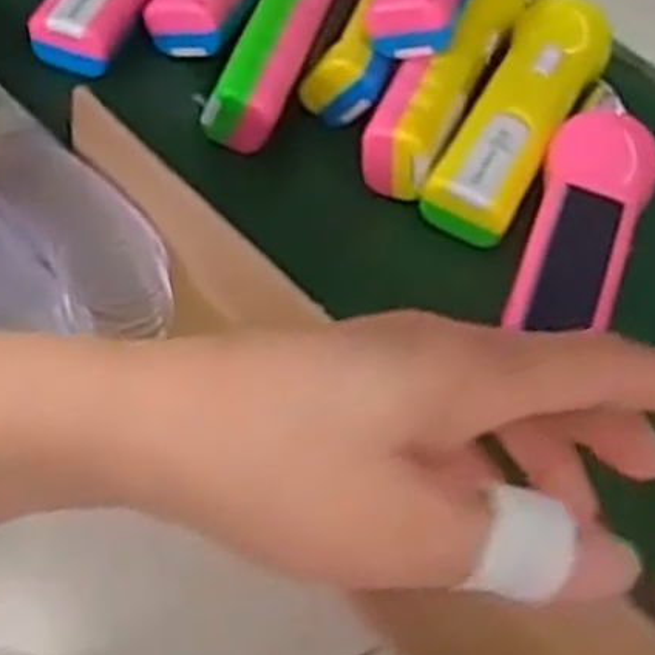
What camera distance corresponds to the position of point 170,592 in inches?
15.39

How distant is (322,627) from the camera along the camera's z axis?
1.289 ft

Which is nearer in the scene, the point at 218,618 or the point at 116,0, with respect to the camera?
the point at 218,618

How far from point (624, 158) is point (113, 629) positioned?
11.63 inches

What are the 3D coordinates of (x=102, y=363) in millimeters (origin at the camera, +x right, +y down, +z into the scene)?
(-49, 8, 247)

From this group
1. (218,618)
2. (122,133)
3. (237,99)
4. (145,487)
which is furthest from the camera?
(237,99)

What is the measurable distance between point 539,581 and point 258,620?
0.157 metres

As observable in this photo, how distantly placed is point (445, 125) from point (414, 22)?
5.2 cm

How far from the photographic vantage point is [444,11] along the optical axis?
1.727 feet

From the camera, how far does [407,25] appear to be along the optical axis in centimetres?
53.0

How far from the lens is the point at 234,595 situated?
39.3 cm

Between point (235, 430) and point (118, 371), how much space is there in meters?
0.029

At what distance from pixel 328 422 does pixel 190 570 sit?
0.170m

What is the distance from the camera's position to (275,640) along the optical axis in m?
0.389

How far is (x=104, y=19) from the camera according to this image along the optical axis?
55.9 centimetres

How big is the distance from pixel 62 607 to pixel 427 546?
0.600 feet

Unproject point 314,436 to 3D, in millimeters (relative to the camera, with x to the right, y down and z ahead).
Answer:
(-3, 23, 241)

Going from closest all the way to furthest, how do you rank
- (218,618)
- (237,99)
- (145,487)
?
(145,487), (218,618), (237,99)

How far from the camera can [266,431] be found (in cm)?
24.0

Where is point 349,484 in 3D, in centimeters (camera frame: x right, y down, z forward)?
(0.5, 3.3, 24.2)

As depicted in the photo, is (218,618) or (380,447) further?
(218,618)

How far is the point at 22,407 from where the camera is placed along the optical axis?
0.791ft

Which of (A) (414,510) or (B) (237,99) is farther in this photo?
(B) (237,99)
